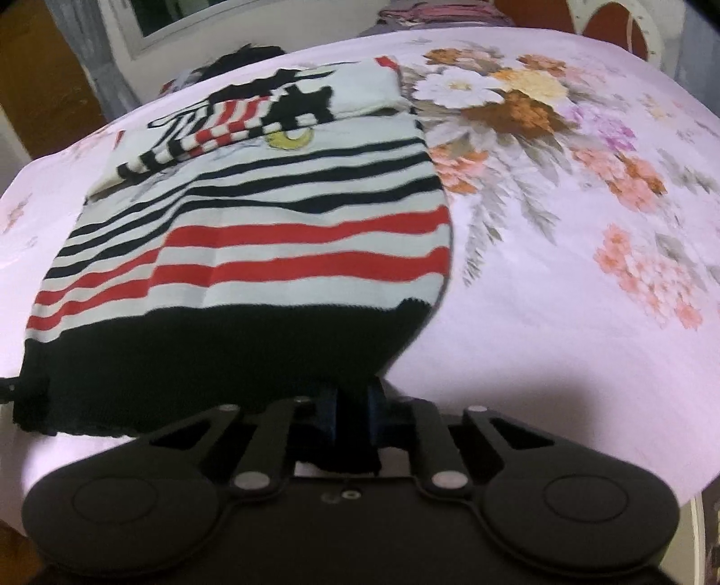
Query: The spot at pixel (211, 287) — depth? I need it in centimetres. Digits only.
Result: 20.9
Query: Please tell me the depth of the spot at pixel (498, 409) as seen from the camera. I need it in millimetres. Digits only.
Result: 145
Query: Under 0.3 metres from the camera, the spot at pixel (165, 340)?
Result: Yes.
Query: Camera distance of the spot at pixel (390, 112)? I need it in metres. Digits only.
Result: 0.307
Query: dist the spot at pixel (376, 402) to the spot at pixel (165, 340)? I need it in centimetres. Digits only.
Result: 15.5
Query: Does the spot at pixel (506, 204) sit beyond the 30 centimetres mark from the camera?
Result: No.
